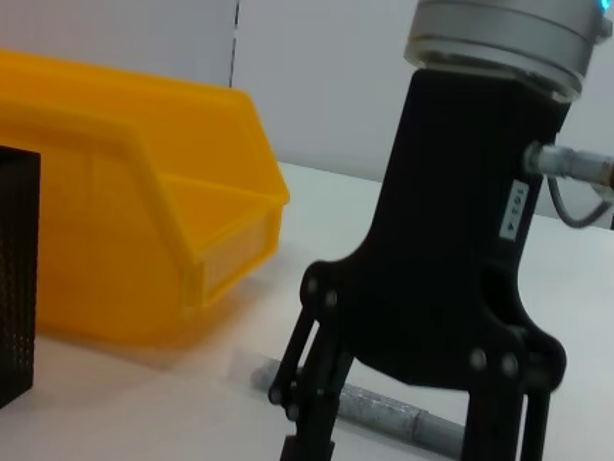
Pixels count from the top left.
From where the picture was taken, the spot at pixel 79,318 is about 44.9 centimeters away.
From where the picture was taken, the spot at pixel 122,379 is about 41.7 centimeters away.
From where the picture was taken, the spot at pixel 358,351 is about 26.5 centimeters away.
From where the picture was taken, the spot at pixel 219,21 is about 85.9 centimeters away.
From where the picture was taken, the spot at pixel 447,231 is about 24.7 centimeters away.
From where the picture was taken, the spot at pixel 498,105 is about 24.0 centimeters away.
